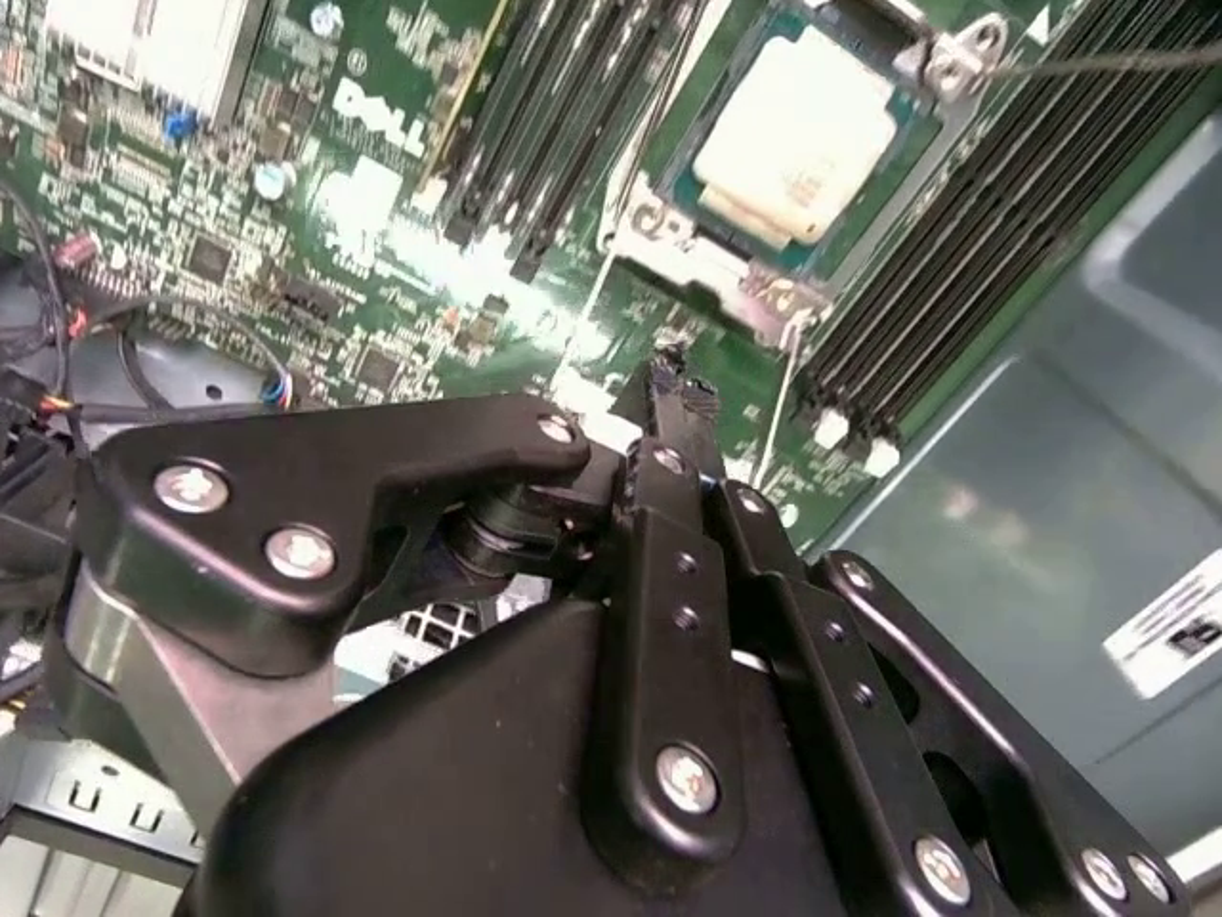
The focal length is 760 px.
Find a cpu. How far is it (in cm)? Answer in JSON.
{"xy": [800, 130], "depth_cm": 19.6}
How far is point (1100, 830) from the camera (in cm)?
8.8
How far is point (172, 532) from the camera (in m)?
0.06
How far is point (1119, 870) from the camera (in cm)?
8.3
